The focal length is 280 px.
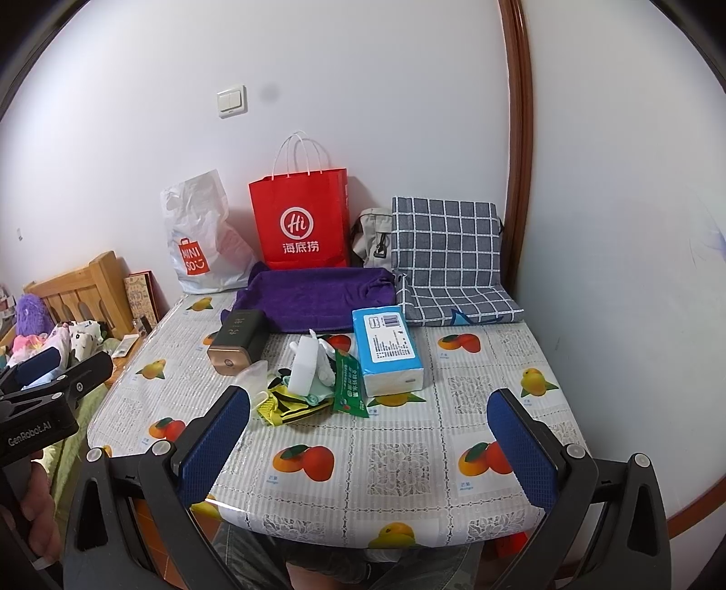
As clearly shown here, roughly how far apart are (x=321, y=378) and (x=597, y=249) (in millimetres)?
579

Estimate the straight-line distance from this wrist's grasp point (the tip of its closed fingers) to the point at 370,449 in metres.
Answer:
0.261

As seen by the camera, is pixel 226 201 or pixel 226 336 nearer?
pixel 226 336

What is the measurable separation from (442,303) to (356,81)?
2.019ft

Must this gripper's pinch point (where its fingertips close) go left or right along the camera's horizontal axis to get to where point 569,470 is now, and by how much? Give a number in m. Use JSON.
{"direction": "right", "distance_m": 0.056}

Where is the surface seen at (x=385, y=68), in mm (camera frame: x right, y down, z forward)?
(45, -632, 534)

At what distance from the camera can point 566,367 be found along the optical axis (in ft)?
1.778

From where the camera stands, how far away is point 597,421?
0.402 meters

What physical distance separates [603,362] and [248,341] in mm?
682

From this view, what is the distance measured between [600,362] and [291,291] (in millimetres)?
728

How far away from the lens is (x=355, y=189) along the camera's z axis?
2.382 feet

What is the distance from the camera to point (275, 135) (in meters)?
0.628

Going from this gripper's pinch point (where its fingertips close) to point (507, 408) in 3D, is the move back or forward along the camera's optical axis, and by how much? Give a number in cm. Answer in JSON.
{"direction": "back", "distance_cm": 4.0}

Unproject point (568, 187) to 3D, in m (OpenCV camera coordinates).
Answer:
(0.464, -0.283, 0.483)

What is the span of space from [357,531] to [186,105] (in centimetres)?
106.0

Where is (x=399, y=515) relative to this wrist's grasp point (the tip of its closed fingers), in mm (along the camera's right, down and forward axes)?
(35, 206, 132)

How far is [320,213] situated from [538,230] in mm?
583

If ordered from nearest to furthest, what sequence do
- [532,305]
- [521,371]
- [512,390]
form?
[512,390] → [521,371] → [532,305]

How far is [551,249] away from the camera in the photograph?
0.597m

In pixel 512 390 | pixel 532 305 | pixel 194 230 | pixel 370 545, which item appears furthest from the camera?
pixel 532 305

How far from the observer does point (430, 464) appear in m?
0.316

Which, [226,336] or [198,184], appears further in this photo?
[198,184]

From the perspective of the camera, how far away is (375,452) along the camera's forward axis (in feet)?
1.109

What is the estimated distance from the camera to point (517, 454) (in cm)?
7.7

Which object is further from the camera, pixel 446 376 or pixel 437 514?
pixel 446 376

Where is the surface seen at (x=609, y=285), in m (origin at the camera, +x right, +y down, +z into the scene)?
(0.470, -0.046, 0.395)

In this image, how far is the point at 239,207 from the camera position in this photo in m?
0.736
